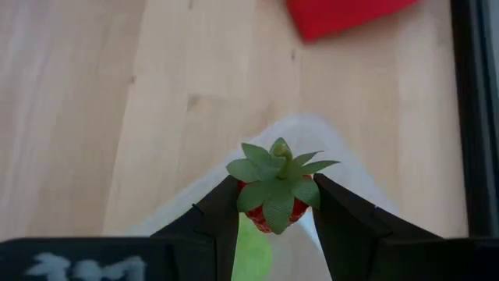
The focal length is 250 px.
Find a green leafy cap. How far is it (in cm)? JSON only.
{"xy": [272, 194], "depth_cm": 9.1}
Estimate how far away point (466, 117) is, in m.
0.235
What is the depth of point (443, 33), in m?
0.260
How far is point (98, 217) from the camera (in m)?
0.179
